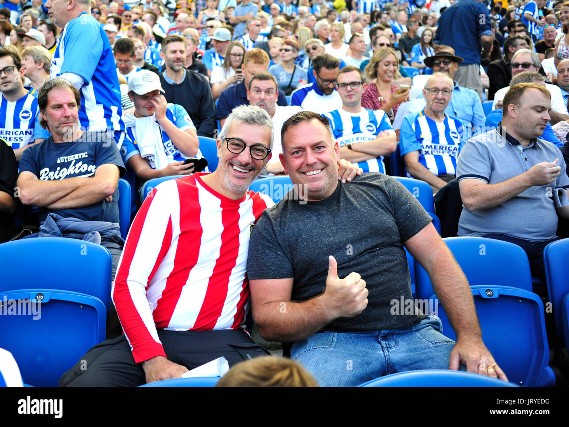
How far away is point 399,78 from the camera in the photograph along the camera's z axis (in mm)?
5885

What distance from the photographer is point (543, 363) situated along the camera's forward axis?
2201 millimetres

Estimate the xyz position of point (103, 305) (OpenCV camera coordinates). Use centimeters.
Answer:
(-75, 38, 212)

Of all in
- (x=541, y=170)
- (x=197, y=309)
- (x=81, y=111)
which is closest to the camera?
(x=197, y=309)

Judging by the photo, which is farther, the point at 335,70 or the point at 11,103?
the point at 335,70

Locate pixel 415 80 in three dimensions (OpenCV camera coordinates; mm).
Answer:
(1492, -1515, 5823)

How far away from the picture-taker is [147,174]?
3.69 m

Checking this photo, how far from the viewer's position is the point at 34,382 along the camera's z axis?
2.10 metres

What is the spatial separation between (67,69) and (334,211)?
2.15m

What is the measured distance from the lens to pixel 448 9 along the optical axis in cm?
713

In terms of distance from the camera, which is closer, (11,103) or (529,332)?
(529,332)

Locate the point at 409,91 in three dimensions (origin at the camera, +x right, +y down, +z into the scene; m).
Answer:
(1.34, -1.30, 5.47)

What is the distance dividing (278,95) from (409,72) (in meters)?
3.62

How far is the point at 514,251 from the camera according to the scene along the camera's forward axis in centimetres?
239

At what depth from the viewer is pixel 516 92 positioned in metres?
3.14

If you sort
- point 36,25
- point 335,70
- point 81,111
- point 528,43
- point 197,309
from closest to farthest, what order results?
point 197,309 → point 81,111 → point 335,70 → point 528,43 → point 36,25

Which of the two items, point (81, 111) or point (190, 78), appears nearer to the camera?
point (81, 111)

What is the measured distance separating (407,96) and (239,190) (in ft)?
11.5

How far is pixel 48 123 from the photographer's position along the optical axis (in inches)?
120

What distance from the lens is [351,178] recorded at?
7.24 feet

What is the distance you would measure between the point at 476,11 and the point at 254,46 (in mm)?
3313

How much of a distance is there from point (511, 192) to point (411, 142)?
1.61 meters

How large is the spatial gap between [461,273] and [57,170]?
2288 mm
